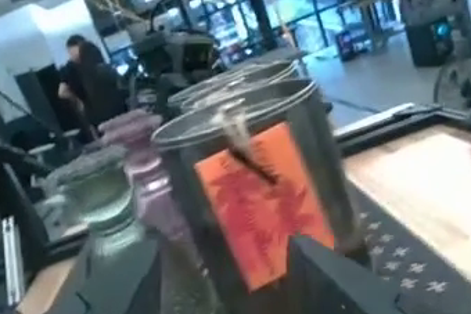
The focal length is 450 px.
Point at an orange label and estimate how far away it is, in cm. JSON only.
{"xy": [265, 210], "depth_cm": 15.7}
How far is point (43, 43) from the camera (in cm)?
488.6
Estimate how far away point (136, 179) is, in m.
0.281
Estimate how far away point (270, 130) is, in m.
0.158
